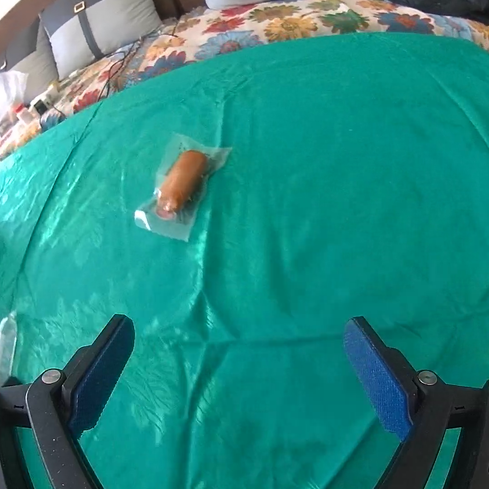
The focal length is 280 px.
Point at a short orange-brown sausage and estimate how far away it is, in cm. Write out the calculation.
Location: (183, 178)
Edges: (161, 217), (198, 151)
Apparent span = √((198 − 161)² + (217 − 151)²) = 76 px
Real span ≈ 6.2 cm
Distance from the camera = focal length × real span / apparent span = 280 × 6.2 / 76 = 22.8 cm
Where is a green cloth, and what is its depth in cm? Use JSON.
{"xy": [397, 181], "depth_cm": 17.1}
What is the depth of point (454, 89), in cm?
19.9
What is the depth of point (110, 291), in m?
0.197
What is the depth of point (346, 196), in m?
0.177
